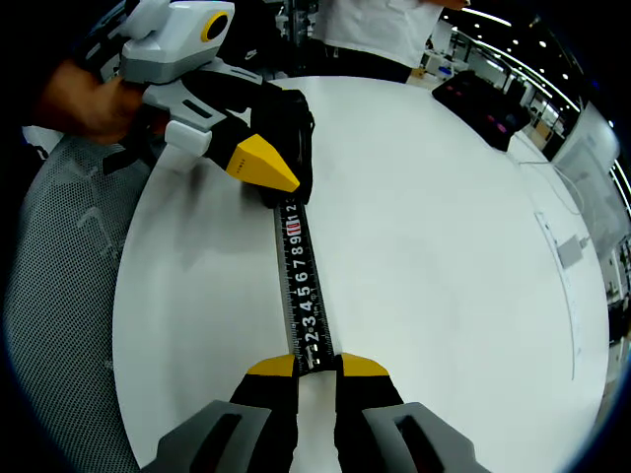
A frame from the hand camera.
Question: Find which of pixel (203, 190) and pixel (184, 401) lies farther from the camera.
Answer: Pixel (203, 190).

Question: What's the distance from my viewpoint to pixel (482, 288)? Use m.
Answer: 0.145 metres.

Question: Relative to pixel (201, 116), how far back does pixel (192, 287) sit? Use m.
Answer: 0.043 metres.

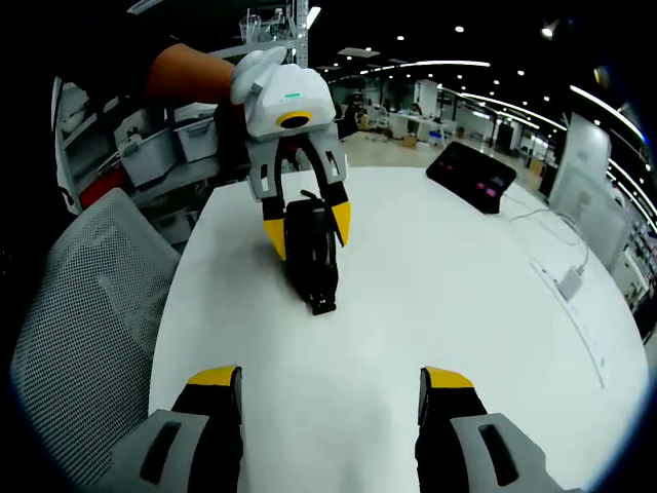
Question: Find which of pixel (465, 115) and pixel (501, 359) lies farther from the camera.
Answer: Pixel (465, 115).

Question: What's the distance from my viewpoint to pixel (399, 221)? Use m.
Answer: 0.343 metres.

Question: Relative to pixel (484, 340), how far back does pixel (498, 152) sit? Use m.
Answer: 3.394 metres.

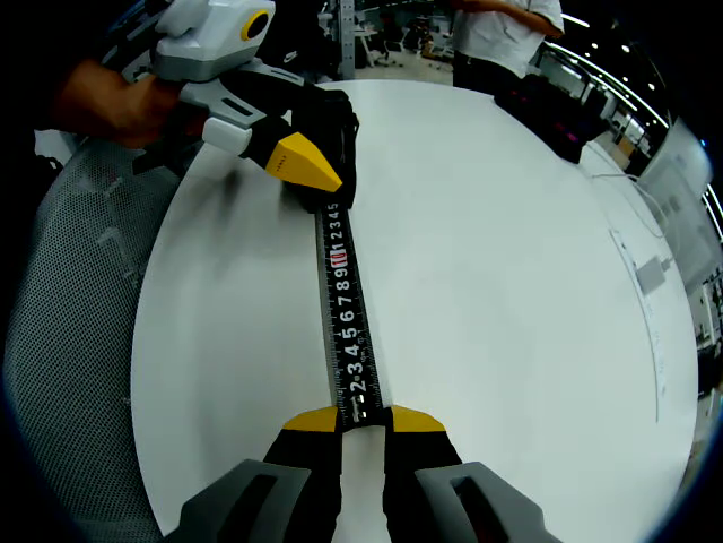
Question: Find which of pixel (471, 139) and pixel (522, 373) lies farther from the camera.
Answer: Pixel (471, 139).

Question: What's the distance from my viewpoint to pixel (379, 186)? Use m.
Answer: 0.203 metres.

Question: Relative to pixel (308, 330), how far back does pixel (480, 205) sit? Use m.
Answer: 0.046 metres.

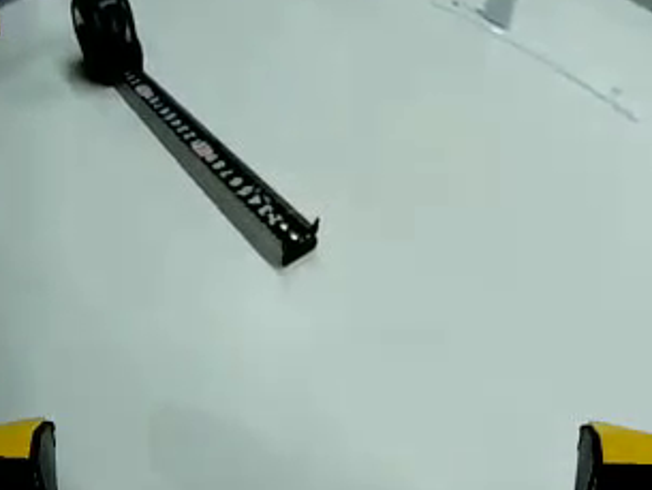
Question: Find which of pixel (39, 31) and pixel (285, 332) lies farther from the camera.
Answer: Pixel (39, 31).

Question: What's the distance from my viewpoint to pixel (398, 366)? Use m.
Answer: 0.213 metres.

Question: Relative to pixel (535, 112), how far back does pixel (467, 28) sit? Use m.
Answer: 0.086 metres.

